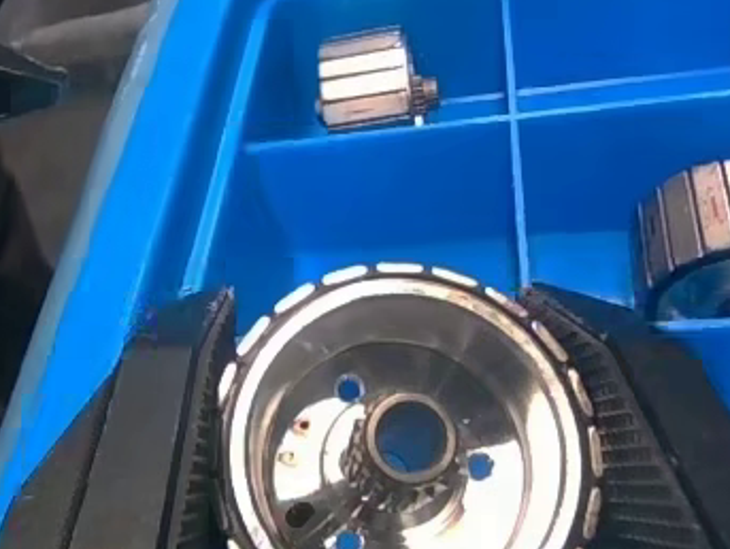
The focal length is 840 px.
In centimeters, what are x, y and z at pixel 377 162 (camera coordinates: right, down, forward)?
(0.2, -2.3, 17.2)

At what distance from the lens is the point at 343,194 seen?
7.01 inches

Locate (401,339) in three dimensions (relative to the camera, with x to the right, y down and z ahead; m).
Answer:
(0.004, 0.007, 0.087)

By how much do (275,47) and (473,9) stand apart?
47mm

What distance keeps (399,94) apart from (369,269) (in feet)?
0.342

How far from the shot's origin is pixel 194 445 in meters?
0.072

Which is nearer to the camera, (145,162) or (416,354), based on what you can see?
(416,354)

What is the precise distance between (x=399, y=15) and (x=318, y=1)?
0.064ft

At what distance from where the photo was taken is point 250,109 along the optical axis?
17.6 cm

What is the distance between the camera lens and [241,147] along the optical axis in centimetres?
16.8

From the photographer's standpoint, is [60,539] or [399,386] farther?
[399,386]

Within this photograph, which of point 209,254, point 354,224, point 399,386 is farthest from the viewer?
point 354,224

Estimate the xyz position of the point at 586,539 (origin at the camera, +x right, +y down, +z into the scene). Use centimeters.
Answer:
(1.9, 2.3, 7.8)

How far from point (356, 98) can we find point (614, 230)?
6.2 centimetres

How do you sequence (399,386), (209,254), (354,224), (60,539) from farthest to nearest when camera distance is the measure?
(354,224) > (209,254) > (399,386) > (60,539)

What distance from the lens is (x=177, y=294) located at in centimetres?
14.3

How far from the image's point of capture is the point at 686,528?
0.068m

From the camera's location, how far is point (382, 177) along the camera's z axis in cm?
17.5

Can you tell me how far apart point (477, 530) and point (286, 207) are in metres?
0.112

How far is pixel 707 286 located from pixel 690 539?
0.302 ft

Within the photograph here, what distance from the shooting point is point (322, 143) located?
0.168 metres

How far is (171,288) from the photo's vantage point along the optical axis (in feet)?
0.465

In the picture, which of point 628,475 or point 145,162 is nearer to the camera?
point 628,475
